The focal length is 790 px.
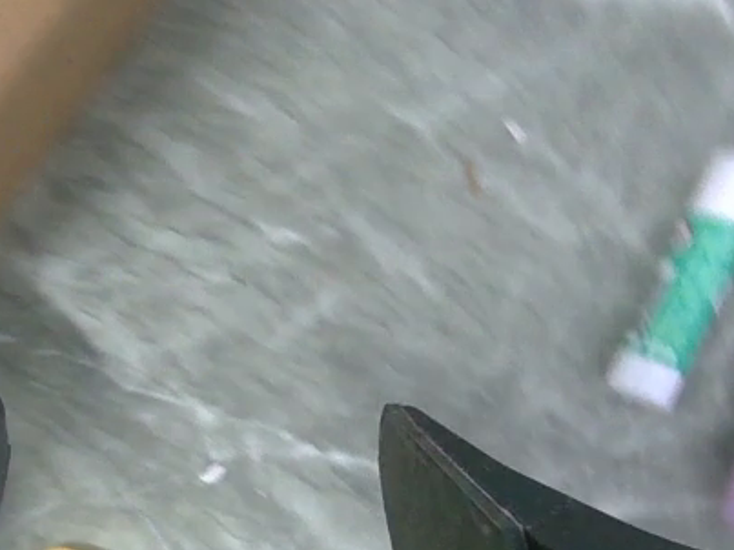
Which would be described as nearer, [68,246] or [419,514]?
[419,514]

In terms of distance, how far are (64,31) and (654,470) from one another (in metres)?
0.230

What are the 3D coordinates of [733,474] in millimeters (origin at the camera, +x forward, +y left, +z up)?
(275, -116, -65)

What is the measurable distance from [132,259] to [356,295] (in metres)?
0.077

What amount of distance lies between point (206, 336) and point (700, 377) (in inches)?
6.43

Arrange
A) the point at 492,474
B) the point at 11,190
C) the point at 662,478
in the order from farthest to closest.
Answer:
the point at 662,478 > the point at 11,190 > the point at 492,474

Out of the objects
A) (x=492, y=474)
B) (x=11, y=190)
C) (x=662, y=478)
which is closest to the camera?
(x=492, y=474)

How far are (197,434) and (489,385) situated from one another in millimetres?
99

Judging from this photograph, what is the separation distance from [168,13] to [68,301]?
10.5 cm

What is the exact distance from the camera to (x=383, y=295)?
271mm

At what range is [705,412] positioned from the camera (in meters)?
0.279

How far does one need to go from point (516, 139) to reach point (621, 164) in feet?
0.116

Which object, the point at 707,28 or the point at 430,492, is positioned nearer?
the point at 430,492

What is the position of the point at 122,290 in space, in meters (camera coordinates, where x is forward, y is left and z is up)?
(0.262, 0.084, -0.005)

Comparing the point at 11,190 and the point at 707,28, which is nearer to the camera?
the point at 11,190

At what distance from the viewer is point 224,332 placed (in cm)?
26.4

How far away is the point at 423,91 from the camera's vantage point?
0.910 ft

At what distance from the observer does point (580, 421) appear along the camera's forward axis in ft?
0.902

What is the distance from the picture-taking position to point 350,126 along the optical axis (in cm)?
27.4

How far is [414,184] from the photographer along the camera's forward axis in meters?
0.275

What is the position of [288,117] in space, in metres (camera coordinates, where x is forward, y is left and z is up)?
(0.272, 0.028, 0.053)

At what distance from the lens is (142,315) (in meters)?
0.262

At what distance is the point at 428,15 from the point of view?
0.916 feet
